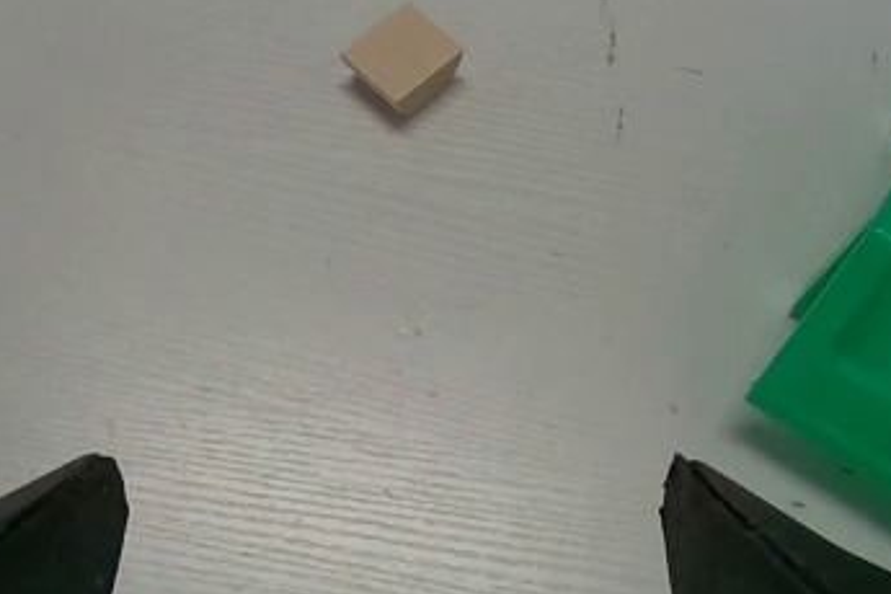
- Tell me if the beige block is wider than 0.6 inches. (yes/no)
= yes
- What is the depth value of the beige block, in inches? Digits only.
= 14.6
